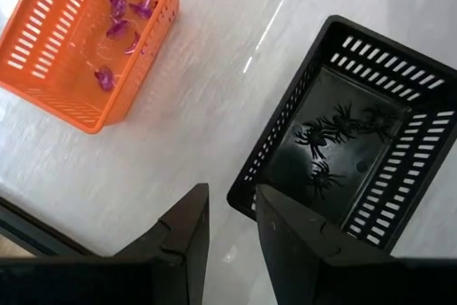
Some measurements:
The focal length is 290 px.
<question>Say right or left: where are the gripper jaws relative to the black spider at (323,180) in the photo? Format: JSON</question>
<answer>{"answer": "left"}</answer>
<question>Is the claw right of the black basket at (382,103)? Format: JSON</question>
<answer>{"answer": false}</answer>
